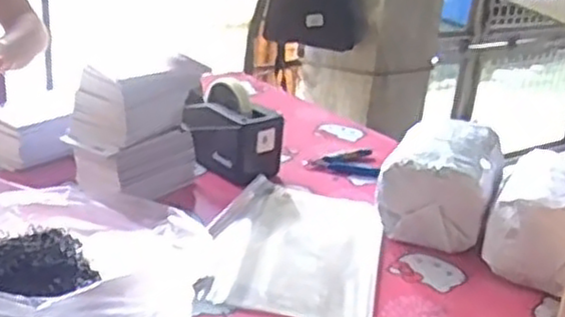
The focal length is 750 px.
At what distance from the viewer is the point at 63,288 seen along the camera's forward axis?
517mm

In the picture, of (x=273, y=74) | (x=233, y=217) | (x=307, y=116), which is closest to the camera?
(x=233, y=217)

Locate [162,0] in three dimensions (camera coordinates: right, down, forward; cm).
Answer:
(-33.5, -44.3, 208.8)

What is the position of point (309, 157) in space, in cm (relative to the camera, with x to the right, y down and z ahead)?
(4.1, -0.2, 114.8)

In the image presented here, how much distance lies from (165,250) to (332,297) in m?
0.238

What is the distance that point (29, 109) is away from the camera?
183.9 centimetres

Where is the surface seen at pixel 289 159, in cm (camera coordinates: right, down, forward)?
(1.0, 0.1, 111.9)

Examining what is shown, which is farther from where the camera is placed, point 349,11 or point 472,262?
point 349,11

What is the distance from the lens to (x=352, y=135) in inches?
49.40

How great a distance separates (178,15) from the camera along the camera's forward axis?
2.138 meters

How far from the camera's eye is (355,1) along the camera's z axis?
2.200 meters

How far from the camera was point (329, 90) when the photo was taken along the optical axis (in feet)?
7.662

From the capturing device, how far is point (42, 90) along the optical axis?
73.04 inches

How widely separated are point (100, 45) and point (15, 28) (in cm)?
65.0

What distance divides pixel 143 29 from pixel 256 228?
1.286 metres

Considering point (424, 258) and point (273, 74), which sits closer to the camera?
point (424, 258)

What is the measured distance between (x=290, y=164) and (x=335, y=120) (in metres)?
0.217

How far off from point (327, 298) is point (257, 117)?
329mm

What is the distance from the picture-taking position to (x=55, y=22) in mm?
1872

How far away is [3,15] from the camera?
1.379 meters

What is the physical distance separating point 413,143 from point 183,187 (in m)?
0.312

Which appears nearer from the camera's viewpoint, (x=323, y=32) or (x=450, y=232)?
(x=450, y=232)

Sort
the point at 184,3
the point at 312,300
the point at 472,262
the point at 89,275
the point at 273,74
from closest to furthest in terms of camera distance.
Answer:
the point at 89,275 → the point at 312,300 → the point at 472,262 → the point at 184,3 → the point at 273,74
